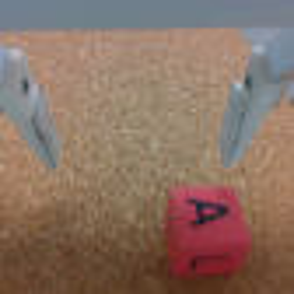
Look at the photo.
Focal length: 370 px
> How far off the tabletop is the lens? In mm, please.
190
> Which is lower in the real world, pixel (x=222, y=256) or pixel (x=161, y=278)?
pixel (x=161, y=278)
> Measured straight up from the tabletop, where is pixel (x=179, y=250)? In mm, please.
30
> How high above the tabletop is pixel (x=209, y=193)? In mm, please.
34
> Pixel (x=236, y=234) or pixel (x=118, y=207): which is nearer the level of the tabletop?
pixel (x=118, y=207)
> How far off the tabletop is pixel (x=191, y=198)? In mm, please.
34
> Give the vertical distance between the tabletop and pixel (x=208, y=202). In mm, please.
33
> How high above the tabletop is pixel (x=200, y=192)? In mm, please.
34
